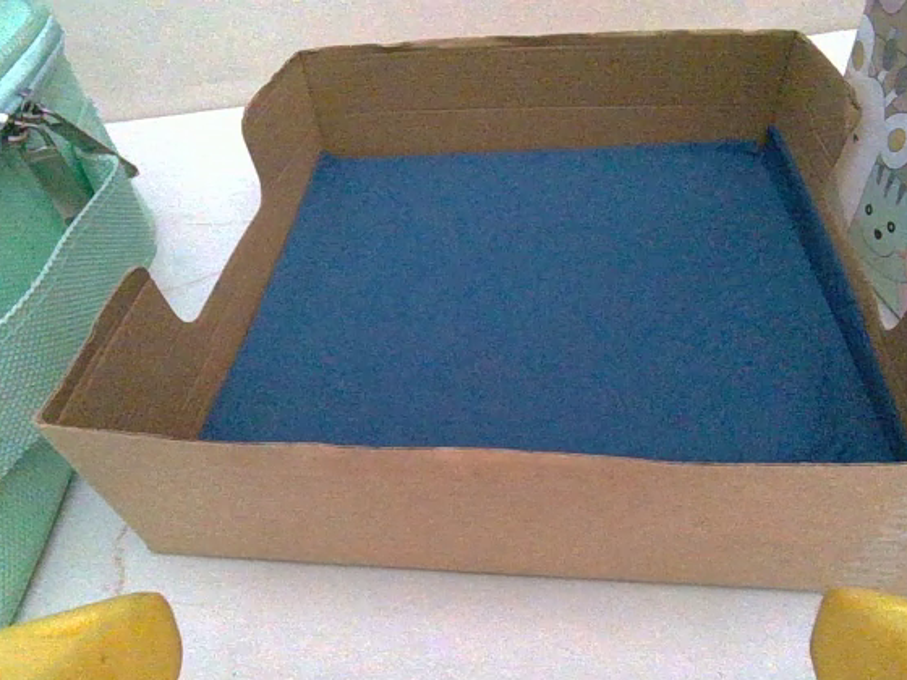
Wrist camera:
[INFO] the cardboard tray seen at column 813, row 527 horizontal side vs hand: Right.
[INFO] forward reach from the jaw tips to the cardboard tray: 3.3 centimeters.
